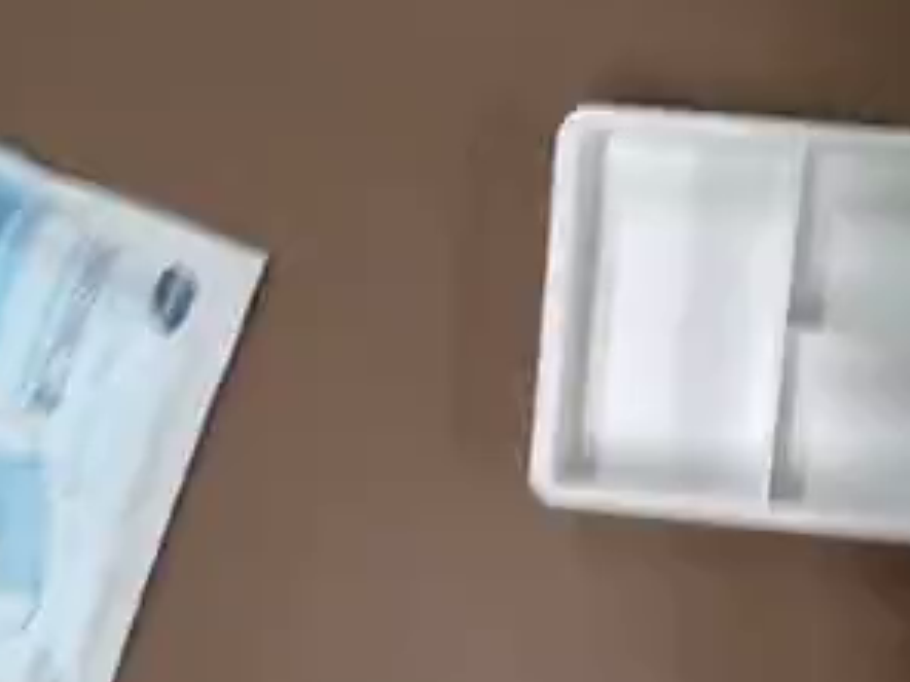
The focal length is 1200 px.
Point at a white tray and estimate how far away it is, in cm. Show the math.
Position in the image: (822, 328)
Endpoints: (861, 536), (895, 130)
Size in the image = √((895 − 861)² + (536 − 130)²) = 407 px
Physical size ≈ 14.7 cm
Distance from the camera = focal length × physical size / size in the image = 1200 × 14.7 / 407 = 43.3 cm
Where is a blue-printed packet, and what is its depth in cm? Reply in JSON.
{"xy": [47, 341], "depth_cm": 47.9}
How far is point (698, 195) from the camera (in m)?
0.458
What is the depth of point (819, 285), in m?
0.459
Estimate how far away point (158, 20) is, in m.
0.469
